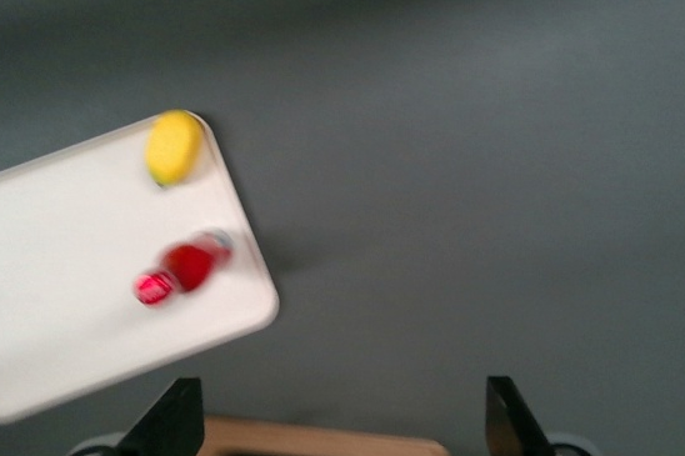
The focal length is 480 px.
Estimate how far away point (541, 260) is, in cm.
59.8
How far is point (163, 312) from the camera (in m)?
0.565
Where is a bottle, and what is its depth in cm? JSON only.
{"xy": [190, 262], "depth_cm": 43.1}
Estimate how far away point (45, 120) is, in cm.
53.4
